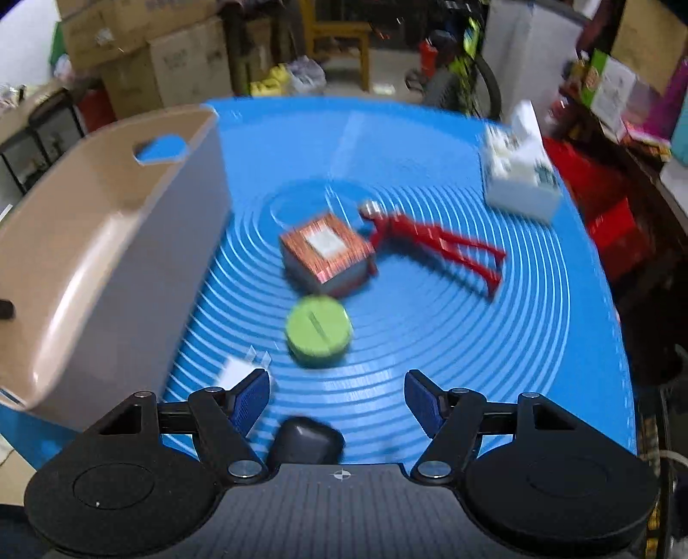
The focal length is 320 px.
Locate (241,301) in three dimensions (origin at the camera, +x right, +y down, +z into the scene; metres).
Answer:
(-0.085, -0.001, 0.259)

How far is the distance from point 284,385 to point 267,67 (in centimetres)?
164.3

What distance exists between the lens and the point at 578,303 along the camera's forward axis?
25.7 cm

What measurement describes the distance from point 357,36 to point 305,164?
5.282ft

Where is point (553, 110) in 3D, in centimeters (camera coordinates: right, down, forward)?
(83.4, -76.6, 89.8)

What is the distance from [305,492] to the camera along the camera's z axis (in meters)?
0.052

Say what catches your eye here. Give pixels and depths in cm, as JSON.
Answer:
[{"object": "white box", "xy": [520, 172], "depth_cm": 29.1}, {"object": "orange patterned box", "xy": [327, 254], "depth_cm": 24.0}, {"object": "bin", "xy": [108, 241], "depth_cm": 30.3}, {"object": "green round lid", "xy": [318, 329], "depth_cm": 22.4}, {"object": "mat", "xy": [495, 344], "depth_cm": 23.5}, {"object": "dark small case", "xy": [310, 439], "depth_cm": 17.8}]

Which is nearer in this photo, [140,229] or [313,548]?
[313,548]

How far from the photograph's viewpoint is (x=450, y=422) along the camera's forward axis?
0.252 ft

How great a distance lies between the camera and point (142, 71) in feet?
1.916

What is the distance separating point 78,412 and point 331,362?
0.172 meters

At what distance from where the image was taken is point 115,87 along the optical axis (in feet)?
2.031

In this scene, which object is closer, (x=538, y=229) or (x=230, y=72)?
(x=538, y=229)

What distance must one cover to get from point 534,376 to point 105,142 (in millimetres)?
487

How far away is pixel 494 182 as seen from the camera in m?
0.305

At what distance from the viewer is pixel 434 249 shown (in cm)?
26.5

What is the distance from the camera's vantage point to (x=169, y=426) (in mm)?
80

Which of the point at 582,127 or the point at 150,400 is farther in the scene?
the point at 582,127
